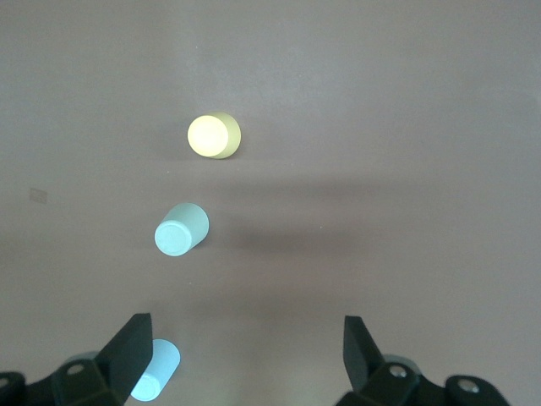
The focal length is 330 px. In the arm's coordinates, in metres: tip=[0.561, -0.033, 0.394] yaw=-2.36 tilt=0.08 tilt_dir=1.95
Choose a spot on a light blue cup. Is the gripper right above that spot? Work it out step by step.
Light blue cup: pixel (183, 228)
Spot straight below the gripper: (271, 194)
Offset right in the picture: about -0.129 m
Offset up in the picture: about -0.037 m
Picture right, in the arm's axes = (cos(yaw), sin(yaw)) = (cos(-2.36), sin(-2.36)) = (-0.710, -0.704)
Picture up, in the arm's axes = (-sin(yaw), cos(yaw)) = (0.704, -0.710)
Move = offset right * picture right + offset up * picture up = -0.129 * (-0.710, -0.704) + (-0.037) * (0.704, -0.710) = (0.066, 0.117) m
Goal = tip + move = (0.561, -0.033) + (0.066, 0.117) = (0.627, 0.084) m
Length of the move = sqrt(0.066^2 + 0.117^2) = 0.134 m
Lined up (within 0.02 m)? 0.134 >= 0.02, so no
